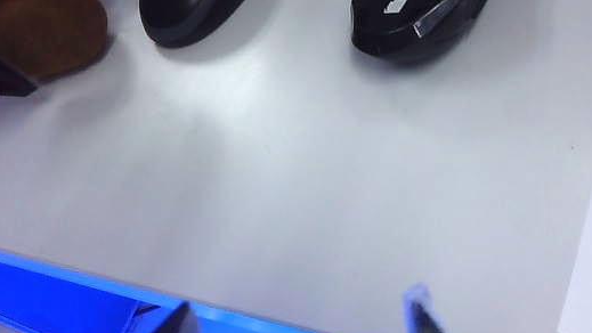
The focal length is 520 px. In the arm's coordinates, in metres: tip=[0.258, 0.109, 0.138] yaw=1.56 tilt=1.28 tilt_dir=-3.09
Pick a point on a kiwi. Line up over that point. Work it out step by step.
Kiwi: at (41, 27)
Going straight down, the gripper lands: below the image
Error right in the image ≈ -0.193 m
Error up in the image ≈ 0.197 m
Image right, in the arm's axes = (cos(yaw), sin(yaw)) = (cos(1.56), sin(1.56)) = (0.011, 1.000)
Image up, in the arm's axes = (-sin(yaw), cos(yaw)) = (-1.000, 0.011)
Move = error right * image right + error up * image up = -0.193 * (0.011, 1.000) + 0.197 * (-1.000, 0.011) = (-0.199, -0.191) m
Target = tip + move = (0.258, 0.109) + (-0.199, -0.191) = (0.059, -0.082) m
Distance to move = sqrt((-0.199)^2 + (-0.191)^2) = 0.276 m
Lined up before moving (within 0.02 m)? 0.276 >= 0.02, so no
